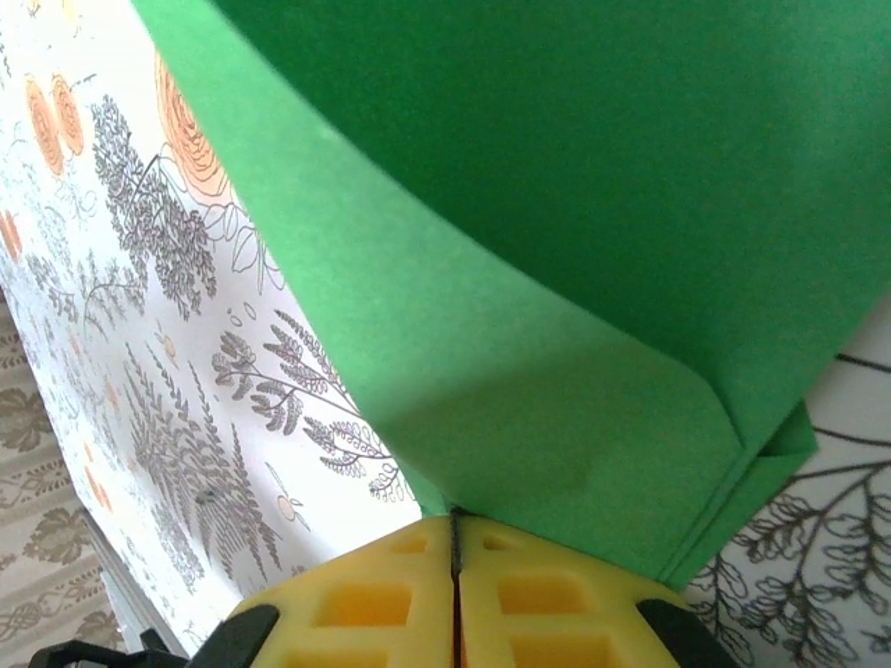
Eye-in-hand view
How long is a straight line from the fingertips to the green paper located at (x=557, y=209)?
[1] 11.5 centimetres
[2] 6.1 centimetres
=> 2
